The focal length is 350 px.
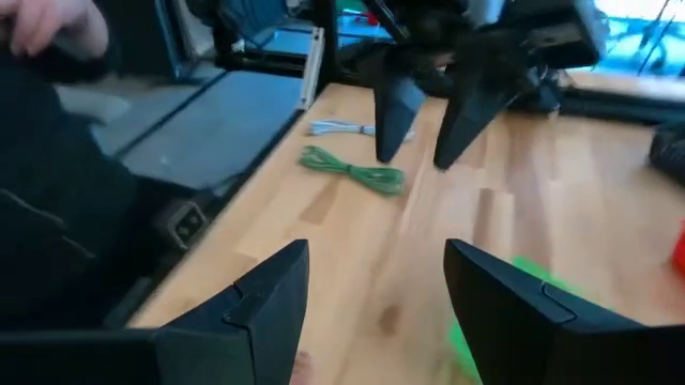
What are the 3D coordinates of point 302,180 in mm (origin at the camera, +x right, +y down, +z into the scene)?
(-66, -19, 496)

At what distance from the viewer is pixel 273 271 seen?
8.1 centimetres

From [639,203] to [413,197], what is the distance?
0.287 metres

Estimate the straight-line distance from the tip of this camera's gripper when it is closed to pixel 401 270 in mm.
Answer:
288

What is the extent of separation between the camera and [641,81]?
2.033ft

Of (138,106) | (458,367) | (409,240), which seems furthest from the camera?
(138,106)

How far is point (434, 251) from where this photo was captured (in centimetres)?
40.1

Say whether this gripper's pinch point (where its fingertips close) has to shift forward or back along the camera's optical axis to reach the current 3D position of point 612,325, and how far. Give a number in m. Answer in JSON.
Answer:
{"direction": "back", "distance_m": 0.052}

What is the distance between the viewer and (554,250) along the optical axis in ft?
1.298

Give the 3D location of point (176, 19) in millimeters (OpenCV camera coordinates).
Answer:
(-1232, -1243, 2453)

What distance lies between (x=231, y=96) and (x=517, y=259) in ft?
7.466

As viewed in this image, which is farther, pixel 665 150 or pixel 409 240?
pixel 665 150

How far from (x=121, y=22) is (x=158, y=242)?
2.667m

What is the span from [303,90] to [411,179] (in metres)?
0.282

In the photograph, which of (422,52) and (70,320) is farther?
(70,320)

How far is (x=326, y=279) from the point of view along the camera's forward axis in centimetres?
38.1

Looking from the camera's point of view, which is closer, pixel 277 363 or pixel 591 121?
pixel 277 363

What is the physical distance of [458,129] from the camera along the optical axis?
0.677ft

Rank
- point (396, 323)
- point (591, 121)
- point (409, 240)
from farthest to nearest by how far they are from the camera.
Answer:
point (591, 121), point (409, 240), point (396, 323)

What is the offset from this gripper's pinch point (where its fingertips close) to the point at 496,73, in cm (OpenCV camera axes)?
(7.7, -9.0, 9.5)

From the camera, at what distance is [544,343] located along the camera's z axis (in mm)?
60

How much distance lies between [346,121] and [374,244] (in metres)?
0.266

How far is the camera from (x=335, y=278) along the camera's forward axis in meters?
0.382

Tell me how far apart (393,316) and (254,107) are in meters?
2.067

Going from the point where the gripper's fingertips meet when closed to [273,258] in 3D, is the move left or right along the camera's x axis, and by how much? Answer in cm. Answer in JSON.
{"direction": "left", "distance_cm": 3.0}

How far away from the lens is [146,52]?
2.463m

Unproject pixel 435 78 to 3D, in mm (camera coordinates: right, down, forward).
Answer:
(157, -208, 626)
